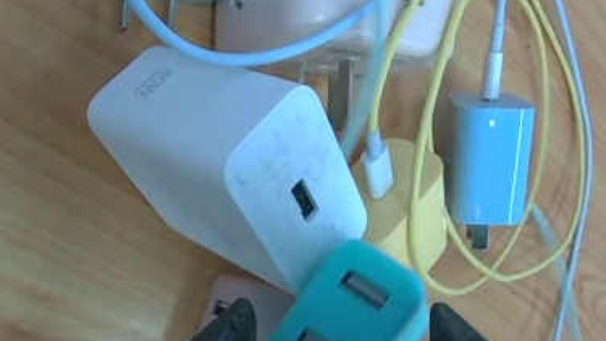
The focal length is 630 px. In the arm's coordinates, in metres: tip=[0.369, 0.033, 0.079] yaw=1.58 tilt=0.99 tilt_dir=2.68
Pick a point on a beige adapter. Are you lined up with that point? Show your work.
Beige adapter: at (387, 212)
Going straight down, the gripper lands at: (326, 317)
Gap right in the picture: about 0.038 m
Gap up in the picture: about 0.027 m
Picture right, in the arm's axes = (cos(yaw), sin(yaw)) = (cos(1.58), sin(1.58)) = (-0.009, 1.000)
Picture up, in the arm's axes = (-sin(yaw), cos(yaw)) = (-1.000, -0.009)
Move = gap right * picture right + gap up * picture up = 0.038 * (-0.009, 1.000) + 0.027 * (-1.000, -0.009) = (-0.027, 0.038) m
New position = tip + move = (0.369, 0.033) + (-0.027, 0.038) = (0.342, 0.071) m
Length of the move = sqrt((-0.027)^2 + 0.038^2) = 0.047 m
Lined up (within 0.02 m)? 0.047 >= 0.02, so no
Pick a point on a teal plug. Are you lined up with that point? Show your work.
Teal plug: at (354, 327)
Going straight down, the gripper lands at: (326, 317)
Gap right in the picture: about 0.005 m
Gap up in the picture: about -0.002 m
Picture right, in the arm's axes = (cos(yaw), sin(yaw)) = (cos(1.58), sin(1.58)) = (-0.009, 1.000)
Picture up, in the arm's axes = (-sin(yaw), cos(yaw)) = (-1.000, -0.009)
Move = gap right * picture right + gap up * picture up = 0.005 * (-0.009, 1.000) + (-0.002) * (-1.000, -0.009) = (0.002, 0.005) m
New position = tip + move = (0.369, 0.033) + (0.002, 0.005) = (0.371, 0.038) m
Length of the move = sqrt(0.002^2 + 0.005^2) = 0.005 m
Lined up (within 0.02 m)? 0.005 < 0.02, so yes
